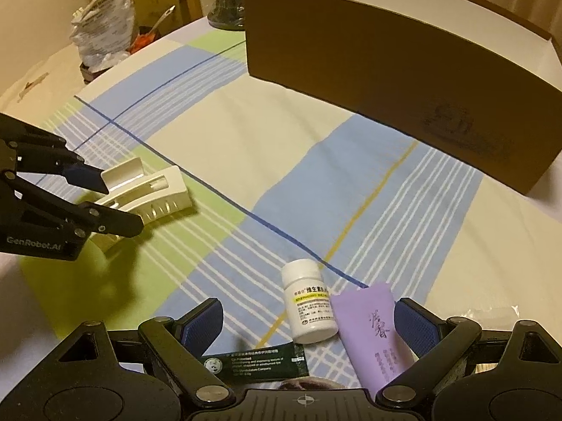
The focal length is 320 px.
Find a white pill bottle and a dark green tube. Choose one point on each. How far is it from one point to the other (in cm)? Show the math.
White pill bottle: at (311, 302), depth ≈ 17.0 cm
Dark green tube: at (259, 363), depth ≈ 16.4 cm
Offset across the image ≈ 4.5 cm
Depth offset = 17.0 - 16.4 = 0.6 cm
Total distance = √(offset across the image² + depth offset²) = √(4.5² + 0.6²) = 4.5 cm
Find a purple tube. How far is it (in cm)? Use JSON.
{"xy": [374, 331], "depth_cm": 17.4}
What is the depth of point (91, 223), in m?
0.156
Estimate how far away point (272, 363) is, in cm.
16.6
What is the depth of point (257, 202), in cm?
23.8
